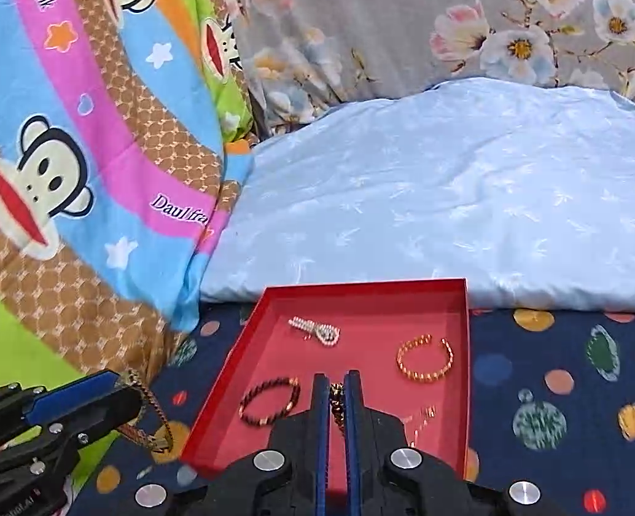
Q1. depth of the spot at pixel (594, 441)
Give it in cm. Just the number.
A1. 23.2

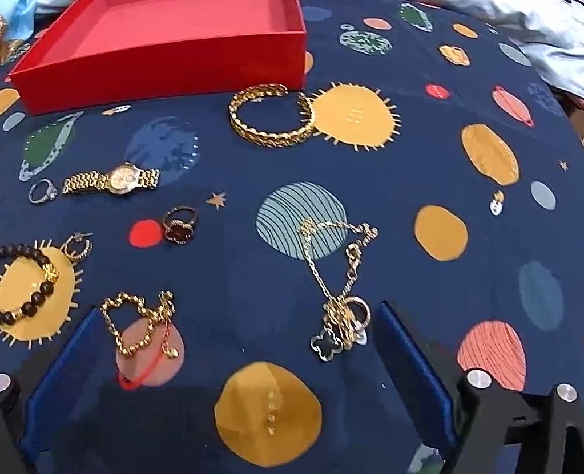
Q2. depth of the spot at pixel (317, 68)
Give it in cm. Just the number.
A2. 26.5

